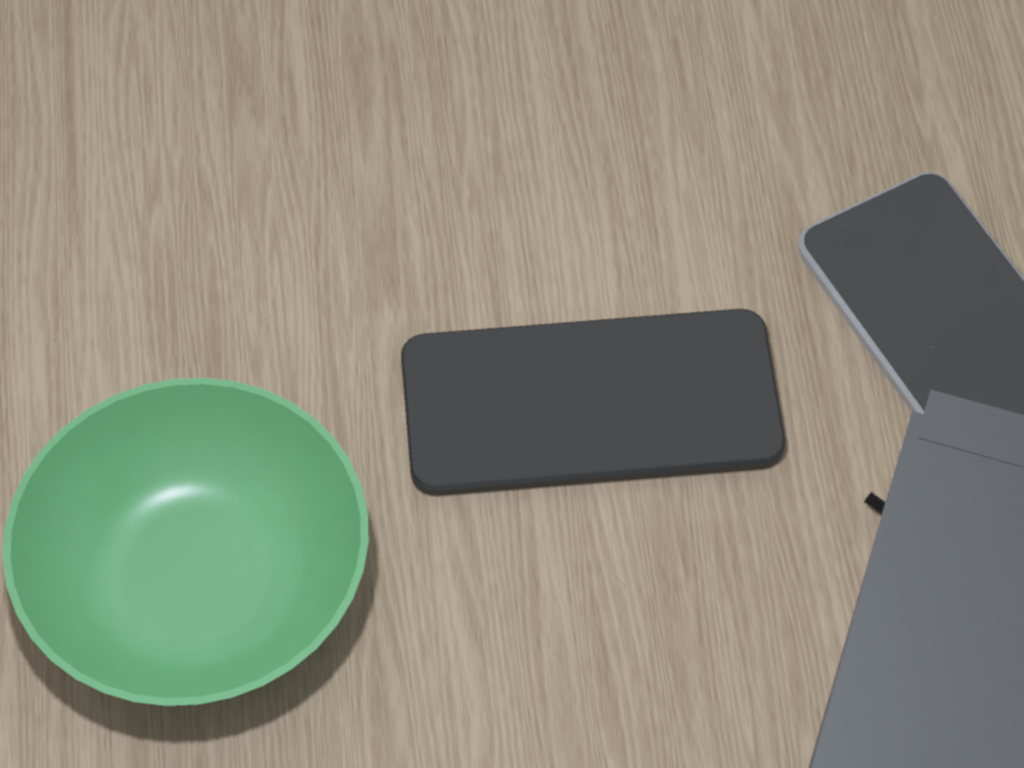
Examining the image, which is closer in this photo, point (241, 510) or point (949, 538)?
point (949, 538)

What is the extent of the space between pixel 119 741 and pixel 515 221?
29.1 cm

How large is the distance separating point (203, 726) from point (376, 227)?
0.244m

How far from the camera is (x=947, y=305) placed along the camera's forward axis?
106.5cm

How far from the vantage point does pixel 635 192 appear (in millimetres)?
1104

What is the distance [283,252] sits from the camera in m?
1.088

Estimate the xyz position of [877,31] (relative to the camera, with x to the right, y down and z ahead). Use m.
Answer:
(0.170, -0.164, 1.150)

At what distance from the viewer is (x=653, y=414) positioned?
1.038 metres

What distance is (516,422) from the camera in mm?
1036

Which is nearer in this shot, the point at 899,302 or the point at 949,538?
the point at 949,538

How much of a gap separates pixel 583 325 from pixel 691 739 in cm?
19.0

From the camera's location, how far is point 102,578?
1004 mm

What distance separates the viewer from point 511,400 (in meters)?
1.041

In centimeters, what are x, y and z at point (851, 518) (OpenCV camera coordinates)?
(14.1, 5.6, 102.3)

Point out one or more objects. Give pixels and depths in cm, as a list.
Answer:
- phone [925,292]: 106.9 cm

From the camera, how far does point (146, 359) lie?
1061mm

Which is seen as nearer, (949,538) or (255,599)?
(949,538)

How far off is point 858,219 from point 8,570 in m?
0.397
